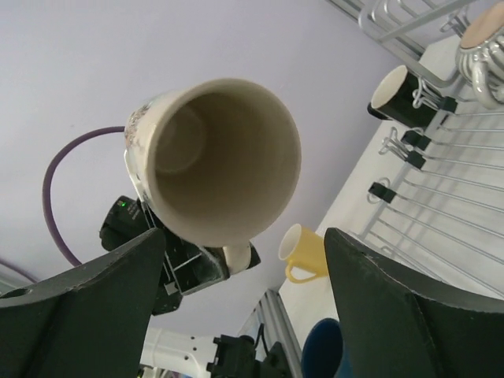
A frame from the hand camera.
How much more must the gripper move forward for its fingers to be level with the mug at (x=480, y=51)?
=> Something like 27.1 centimetres.
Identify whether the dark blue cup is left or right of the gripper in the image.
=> Right!
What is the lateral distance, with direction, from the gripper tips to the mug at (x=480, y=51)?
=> From here, 27.0 centimetres right.
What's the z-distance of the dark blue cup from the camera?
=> Roughly 43.6 centimetres.
